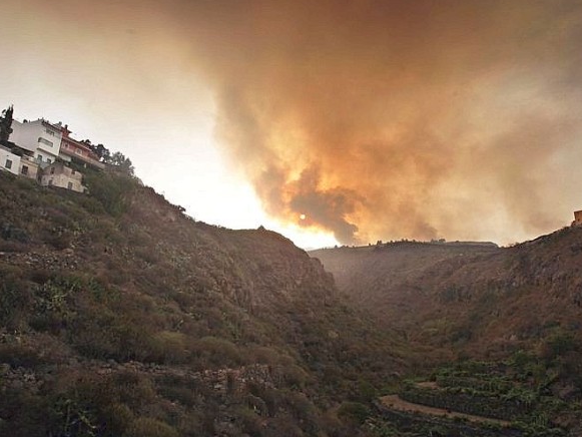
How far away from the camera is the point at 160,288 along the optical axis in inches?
1086

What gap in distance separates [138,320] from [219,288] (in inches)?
621

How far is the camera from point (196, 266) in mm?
37022

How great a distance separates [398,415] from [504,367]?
11.6 meters

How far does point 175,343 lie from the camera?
1923cm

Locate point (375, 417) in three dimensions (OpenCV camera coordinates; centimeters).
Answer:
(584, 1384, 2781)

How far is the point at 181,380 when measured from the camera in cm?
1617

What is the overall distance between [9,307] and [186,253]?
23427 millimetres

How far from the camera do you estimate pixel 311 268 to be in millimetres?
58306

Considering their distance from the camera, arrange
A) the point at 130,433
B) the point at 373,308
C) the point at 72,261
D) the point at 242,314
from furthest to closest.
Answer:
the point at 373,308
the point at 242,314
the point at 72,261
the point at 130,433

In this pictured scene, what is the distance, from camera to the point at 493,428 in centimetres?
2458

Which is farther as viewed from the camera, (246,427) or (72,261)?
(72,261)

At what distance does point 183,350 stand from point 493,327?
35525 millimetres

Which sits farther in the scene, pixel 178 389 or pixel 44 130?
pixel 44 130

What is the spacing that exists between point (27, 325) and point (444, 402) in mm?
27083

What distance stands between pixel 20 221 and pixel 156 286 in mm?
9524

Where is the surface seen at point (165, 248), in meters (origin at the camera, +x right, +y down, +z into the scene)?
(-11.66, 2.75, 36.51)

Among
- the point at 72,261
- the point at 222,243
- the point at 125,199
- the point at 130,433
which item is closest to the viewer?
the point at 130,433

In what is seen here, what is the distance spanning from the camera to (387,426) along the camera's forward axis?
87.5ft

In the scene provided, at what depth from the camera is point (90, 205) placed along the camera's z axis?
34.7 metres

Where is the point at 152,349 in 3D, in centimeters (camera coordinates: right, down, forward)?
(-622, 587, 1774)

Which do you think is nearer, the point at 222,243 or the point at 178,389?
the point at 178,389

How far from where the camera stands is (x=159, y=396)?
14.3 meters
